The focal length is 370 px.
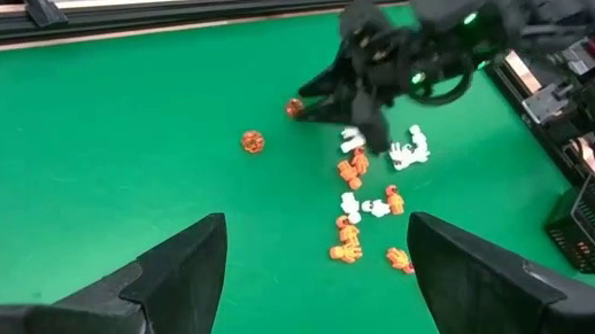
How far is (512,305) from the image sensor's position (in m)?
0.07

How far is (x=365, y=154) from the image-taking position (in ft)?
1.52

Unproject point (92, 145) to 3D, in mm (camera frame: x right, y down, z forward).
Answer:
(-174, -19, 308)

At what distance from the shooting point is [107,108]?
328 mm

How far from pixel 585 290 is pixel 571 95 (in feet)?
2.63

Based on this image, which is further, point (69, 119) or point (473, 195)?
point (473, 195)

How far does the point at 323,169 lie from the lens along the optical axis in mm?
419

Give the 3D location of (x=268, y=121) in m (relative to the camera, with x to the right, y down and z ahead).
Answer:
(-0.033, -0.051, 0.412)

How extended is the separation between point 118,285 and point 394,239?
39.2 cm

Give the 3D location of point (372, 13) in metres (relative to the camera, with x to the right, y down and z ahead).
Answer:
(0.074, -0.152, 0.369)

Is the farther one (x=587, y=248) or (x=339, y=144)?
(x=587, y=248)

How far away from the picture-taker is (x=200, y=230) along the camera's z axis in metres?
0.09

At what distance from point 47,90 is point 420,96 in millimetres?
321

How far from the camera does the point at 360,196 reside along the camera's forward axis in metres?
0.43

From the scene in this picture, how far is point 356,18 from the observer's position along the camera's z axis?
0.36m

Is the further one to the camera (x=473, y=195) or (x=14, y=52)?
(x=473, y=195)

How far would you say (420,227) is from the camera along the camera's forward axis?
99mm

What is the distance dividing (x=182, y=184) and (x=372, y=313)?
0.730 ft

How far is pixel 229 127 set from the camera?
15.05 inches

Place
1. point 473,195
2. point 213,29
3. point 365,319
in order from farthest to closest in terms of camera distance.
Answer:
point 473,195 → point 213,29 → point 365,319

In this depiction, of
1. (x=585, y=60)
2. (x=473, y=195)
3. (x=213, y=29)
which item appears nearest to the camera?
(x=213, y=29)

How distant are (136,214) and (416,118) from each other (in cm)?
40.7

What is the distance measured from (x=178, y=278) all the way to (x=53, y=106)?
30.9cm
